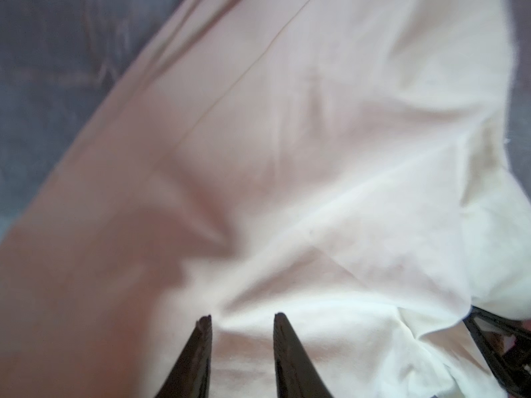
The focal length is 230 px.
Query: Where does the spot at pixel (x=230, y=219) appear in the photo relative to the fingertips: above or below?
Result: above
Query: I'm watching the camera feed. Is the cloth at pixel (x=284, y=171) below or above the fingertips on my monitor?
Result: above
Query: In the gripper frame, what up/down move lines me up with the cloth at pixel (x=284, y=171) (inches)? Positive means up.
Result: 1.7
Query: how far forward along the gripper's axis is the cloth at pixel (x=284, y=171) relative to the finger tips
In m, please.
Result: 0.057
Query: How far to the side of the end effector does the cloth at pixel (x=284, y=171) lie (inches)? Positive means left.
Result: -1.0
